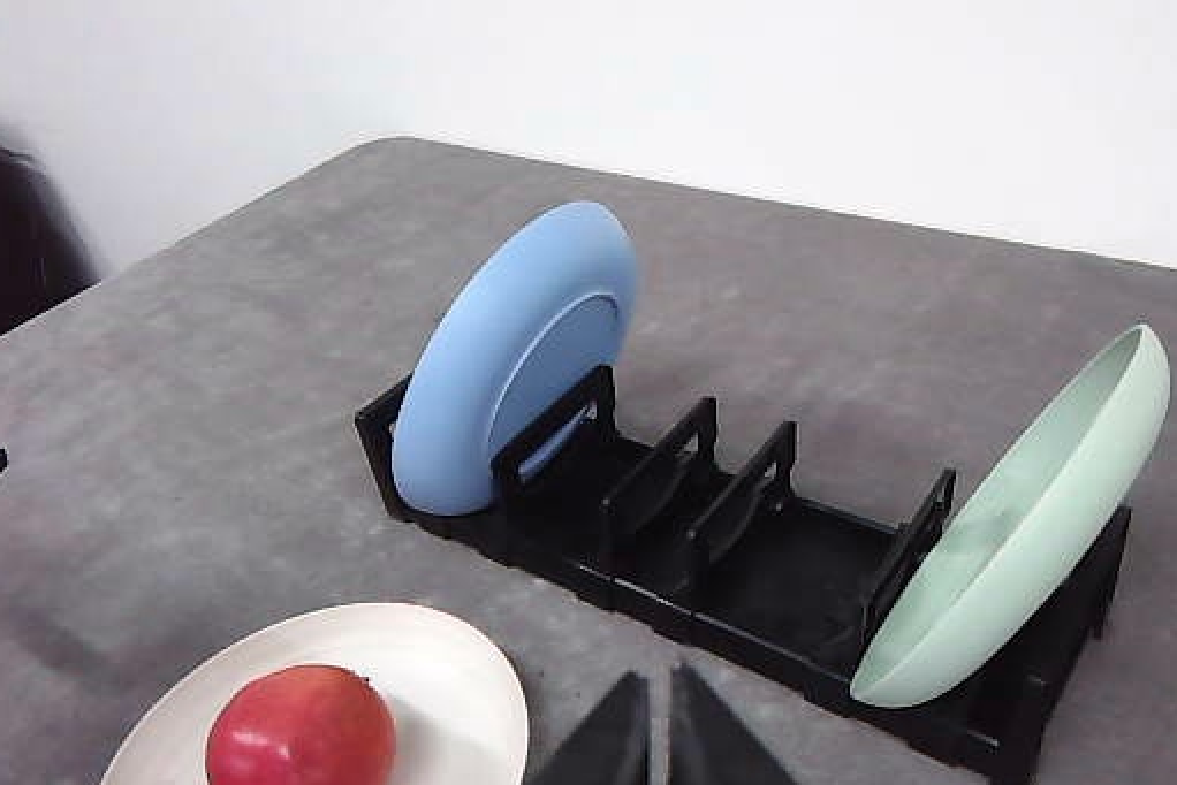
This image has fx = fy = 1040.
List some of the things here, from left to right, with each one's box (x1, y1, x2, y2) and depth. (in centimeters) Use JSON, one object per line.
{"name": "blue plate", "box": [392, 203, 638, 516], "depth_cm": 53.4}
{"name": "light green plate", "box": [850, 325, 1170, 707], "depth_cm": 36.6}

